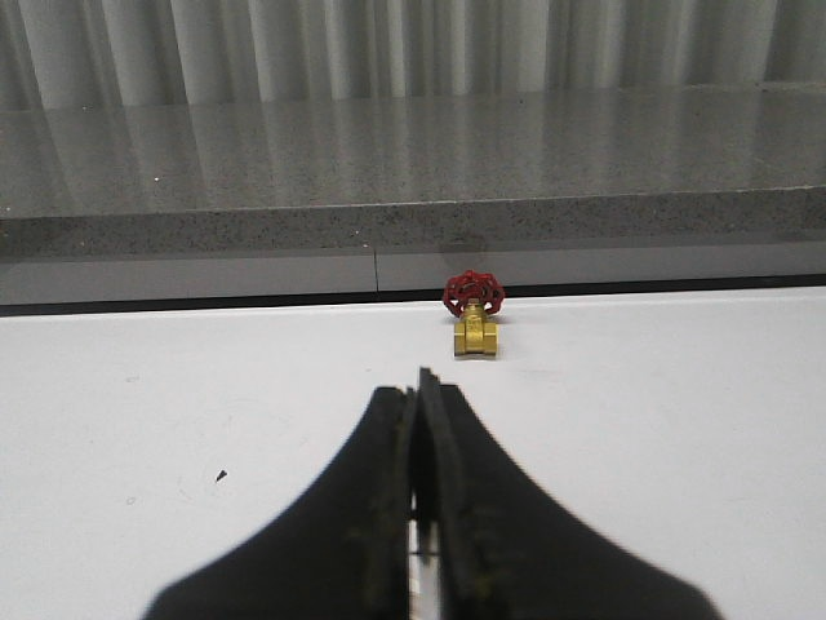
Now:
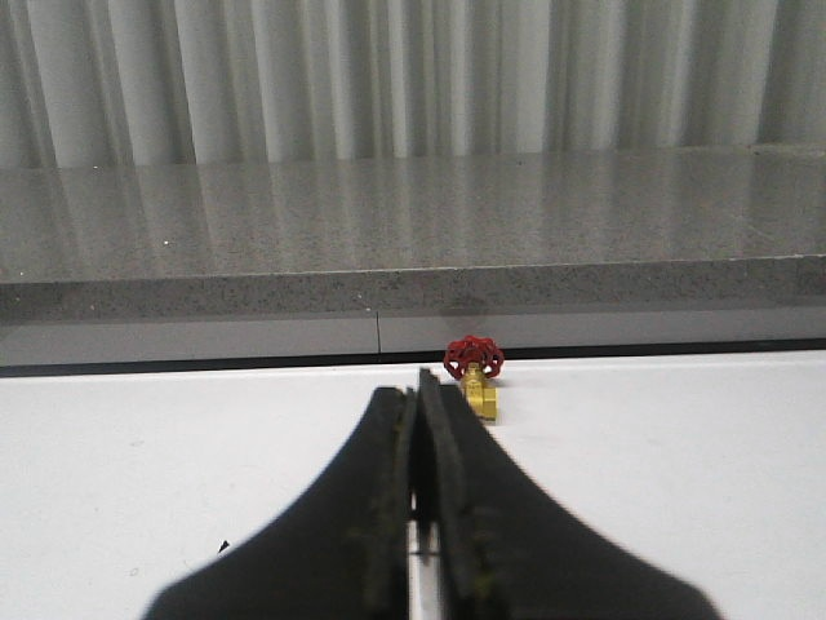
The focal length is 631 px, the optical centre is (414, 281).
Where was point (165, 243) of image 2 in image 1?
[156, 179]
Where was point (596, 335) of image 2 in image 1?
[598, 271]
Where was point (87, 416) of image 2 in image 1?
[80, 353]
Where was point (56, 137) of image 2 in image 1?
[41, 77]
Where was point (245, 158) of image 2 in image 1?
[237, 99]
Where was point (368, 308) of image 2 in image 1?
[365, 244]
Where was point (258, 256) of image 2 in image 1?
[252, 192]
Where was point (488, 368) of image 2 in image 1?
[488, 305]
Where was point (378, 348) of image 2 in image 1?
[376, 286]
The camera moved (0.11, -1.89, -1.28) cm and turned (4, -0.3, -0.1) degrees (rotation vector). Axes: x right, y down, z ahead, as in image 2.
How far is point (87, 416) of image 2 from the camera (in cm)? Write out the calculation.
Match in image 1: (80, 353)
Lens distortion: small
Corrected for the turn = (80, 353) rotated by (-4, 0.3, 0.1) degrees = (81, 397)
Shift in y = 397 − 416 = -19 px
Pixels from centre = 397 − 281 = 116 px
Depth = (focal length × move down − pixels from centre × move ahead) ÷ shift = (631 × (-1.89) − 116 × (-1.28)) ÷ (-19) = (-1192.59 − (-148.48)) ÷ (-19) = -1044.11 ÷ (-19) = 55.0 cm
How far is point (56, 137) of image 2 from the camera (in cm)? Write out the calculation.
Match in image 1: (41, 77)
Lens distortion: small
Corrected for the turn = (41, 77) rotated by (-4, 0.3, 0.1) degrees = (53, 125)
Shift in y = 125 − 137 = -12 px
Pixels from centre = 125 − 281 = -156 px
Depth = (focal length × move down − pixels from centre × move ahead) ÷ shift = (631 × (-1.89) − (-156) × (-1.28)) ÷ (-12) = (-1192.59 − 199.68) ÷ (-12) = -1392.27 ÷ (-12) = 116.0 cm
